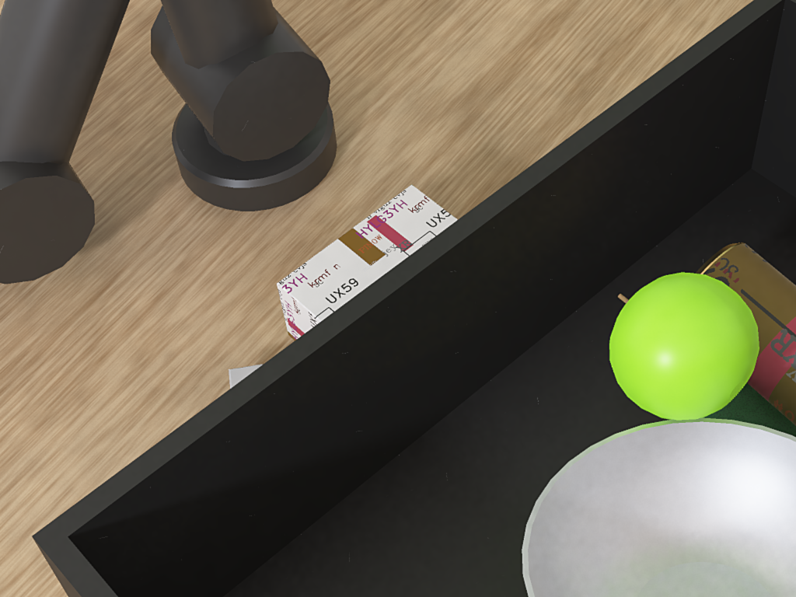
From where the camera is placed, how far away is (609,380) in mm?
931

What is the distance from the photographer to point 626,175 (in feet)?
2.94

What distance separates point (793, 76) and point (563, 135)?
196 mm

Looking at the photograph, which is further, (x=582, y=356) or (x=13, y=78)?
(x=582, y=356)

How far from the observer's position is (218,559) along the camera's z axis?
0.82 metres

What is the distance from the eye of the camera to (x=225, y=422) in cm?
73.7

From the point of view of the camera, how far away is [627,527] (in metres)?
0.75

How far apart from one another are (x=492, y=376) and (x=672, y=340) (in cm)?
23.3

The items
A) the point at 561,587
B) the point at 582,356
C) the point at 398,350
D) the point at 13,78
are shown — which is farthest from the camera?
the point at 582,356

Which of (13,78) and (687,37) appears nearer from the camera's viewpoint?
(13,78)

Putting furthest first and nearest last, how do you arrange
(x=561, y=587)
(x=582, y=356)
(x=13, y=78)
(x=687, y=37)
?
1. (x=687, y=37)
2. (x=582, y=356)
3. (x=13, y=78)
4. (x=561, y=587)

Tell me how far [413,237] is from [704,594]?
0.33m

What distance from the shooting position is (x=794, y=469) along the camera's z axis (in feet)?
2.41

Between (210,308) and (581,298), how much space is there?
10.57 inches

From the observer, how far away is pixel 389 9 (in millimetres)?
1181

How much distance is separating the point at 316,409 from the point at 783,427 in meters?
0.30

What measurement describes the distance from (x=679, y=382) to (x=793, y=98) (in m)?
0.32

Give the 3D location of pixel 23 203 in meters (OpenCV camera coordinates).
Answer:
(-0.253, -0.064, 0.923)

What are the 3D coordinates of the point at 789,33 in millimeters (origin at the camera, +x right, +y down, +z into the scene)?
(265, -179, 923)

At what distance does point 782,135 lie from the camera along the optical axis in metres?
0.99

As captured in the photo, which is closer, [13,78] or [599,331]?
[13,78]

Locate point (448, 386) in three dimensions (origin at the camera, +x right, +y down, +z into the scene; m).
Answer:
(0.034, 0.058, 0.900)

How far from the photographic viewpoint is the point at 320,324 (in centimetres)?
76.8
